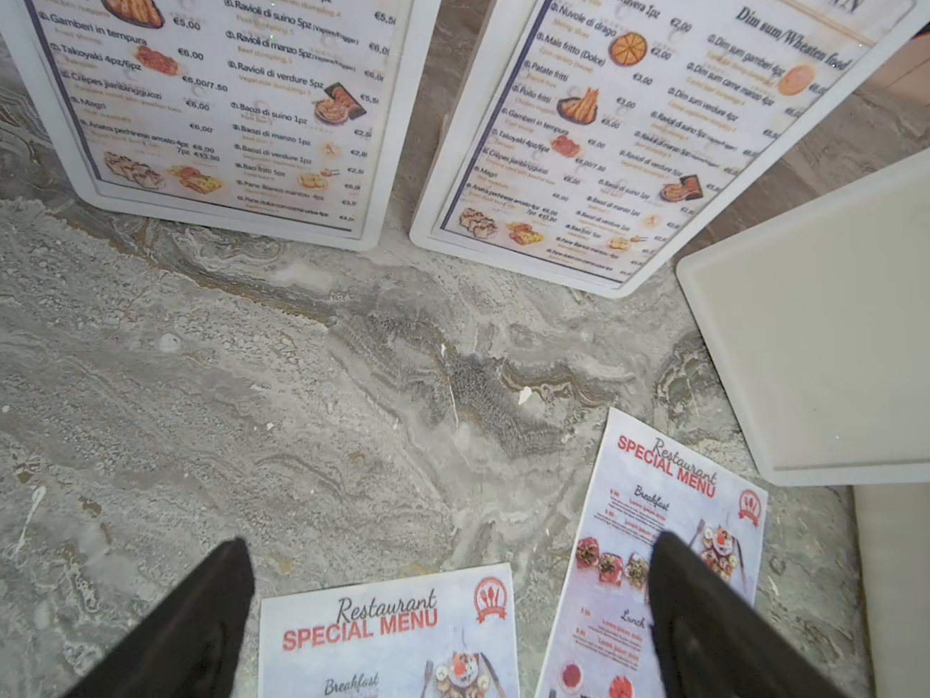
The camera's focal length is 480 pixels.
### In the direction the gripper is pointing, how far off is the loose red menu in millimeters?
Approx. 87 mm

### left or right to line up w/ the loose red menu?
Left

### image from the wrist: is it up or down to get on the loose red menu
Down

